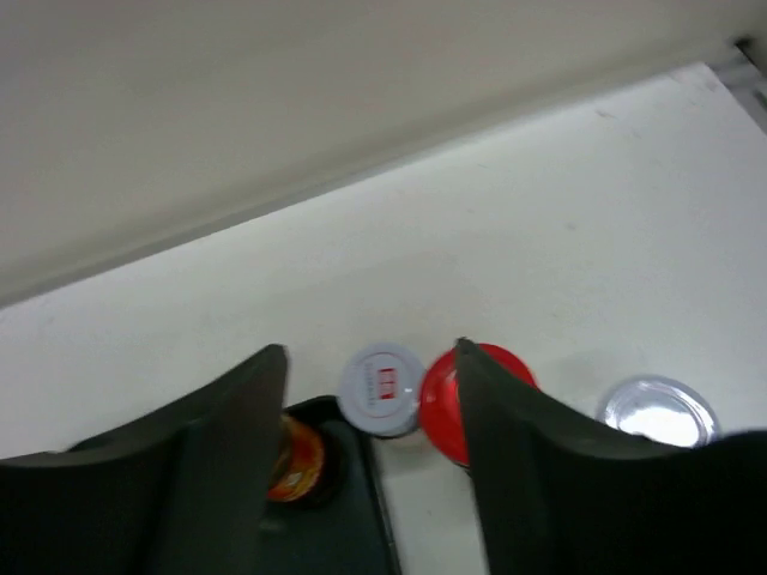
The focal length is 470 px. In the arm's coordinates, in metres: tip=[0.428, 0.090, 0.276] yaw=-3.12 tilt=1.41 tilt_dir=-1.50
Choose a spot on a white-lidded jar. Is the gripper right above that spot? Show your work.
White-lidded jar: at (381, 387)
Going straight down, the gripper lands at: (449, 439)
Error right in the image ≈ -0.049 m
Error up in the image ≈ 0.046 m
Image right, in the arm's axes = (cos(yaw), sin(yaw)) = (cos(-3.12), sin(-3.12)) = (-1.000, -0.022)
Image up, in the arm's axes = (-sin(yaw), cos(yaw)) = (0.022, -1.000)
Move = error right × image right + error up × image up = -0.049 × (-1.000, -0.022) + 0.046 × (0.022, -1.000) = (0.050, -0.045) m
Target = tip + move = (0.428, 0.090) + (0.050, -0.045) = (0.478, 0.045) m
Distance to move = √(0.050² + (-0.045)²) = 0.067 m
Lined up (within 0.02 m)? 0.067 ≥ 0.02, so no
